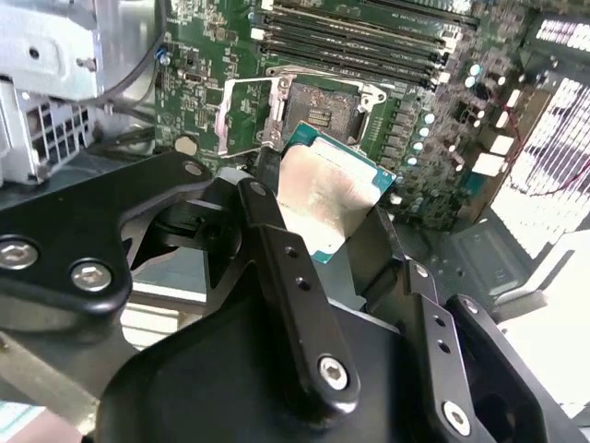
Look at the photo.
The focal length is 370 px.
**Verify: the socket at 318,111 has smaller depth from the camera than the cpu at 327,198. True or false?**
false

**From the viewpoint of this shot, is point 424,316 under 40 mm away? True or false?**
false

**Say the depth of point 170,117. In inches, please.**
12.8 in

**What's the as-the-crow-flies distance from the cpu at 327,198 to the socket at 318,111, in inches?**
7.4 in

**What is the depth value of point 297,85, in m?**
0.302 m

